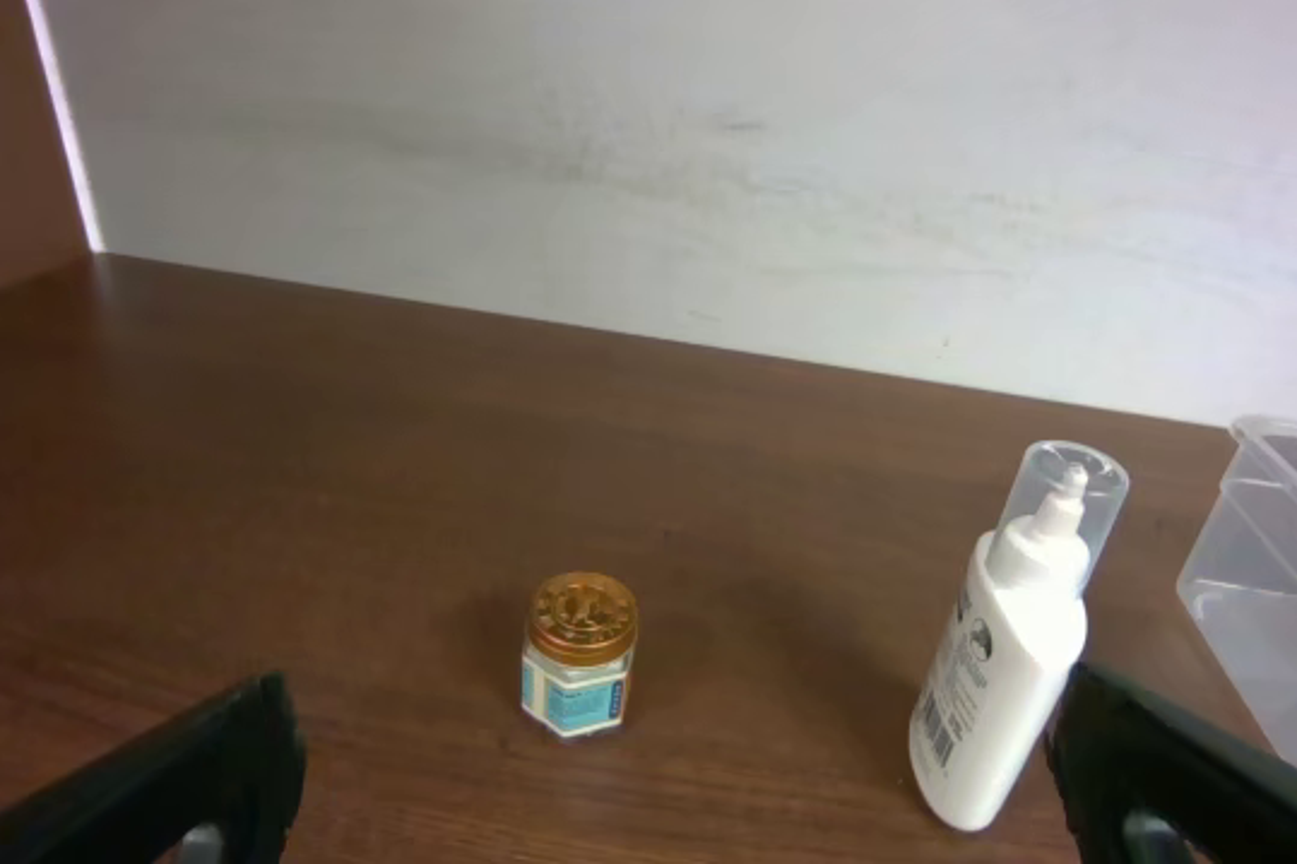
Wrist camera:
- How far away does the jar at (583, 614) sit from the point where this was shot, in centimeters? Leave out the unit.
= 27.8
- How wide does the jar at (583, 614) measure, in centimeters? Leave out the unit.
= 3.7
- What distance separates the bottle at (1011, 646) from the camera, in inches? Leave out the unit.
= 9.1
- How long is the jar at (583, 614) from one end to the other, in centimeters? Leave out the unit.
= 6.0
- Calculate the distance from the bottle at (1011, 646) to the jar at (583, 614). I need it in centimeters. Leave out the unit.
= 14.1
